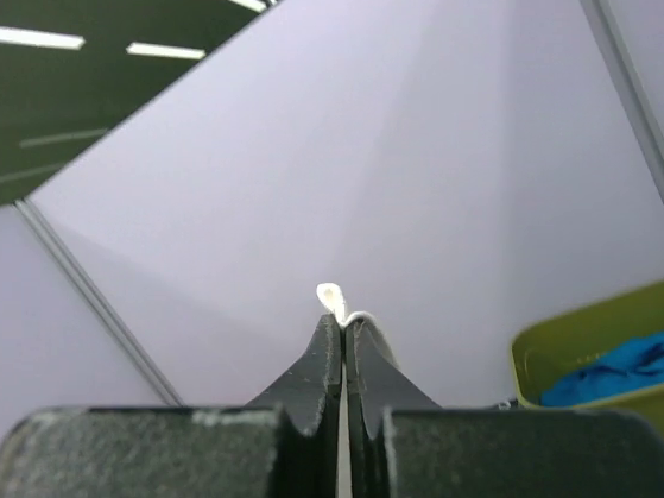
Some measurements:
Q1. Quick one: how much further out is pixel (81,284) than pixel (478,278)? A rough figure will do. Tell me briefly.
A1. Just about 20 centimetres.

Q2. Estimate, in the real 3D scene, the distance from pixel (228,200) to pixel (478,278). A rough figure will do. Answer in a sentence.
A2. I'd say 53 centimetres.

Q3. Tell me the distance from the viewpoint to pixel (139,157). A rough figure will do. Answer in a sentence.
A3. I'd estimate 99 centimetres.

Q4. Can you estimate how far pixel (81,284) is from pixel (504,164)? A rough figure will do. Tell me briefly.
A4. roughly 98 centimetres

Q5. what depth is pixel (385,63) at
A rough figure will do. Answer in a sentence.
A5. That's 81 centimetres.

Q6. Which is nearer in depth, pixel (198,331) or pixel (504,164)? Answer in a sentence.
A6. Pixel (504,164) is closer to the camera.

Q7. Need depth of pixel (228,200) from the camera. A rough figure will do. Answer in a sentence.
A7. The camera is 97 centimetres from pixel (228,200).

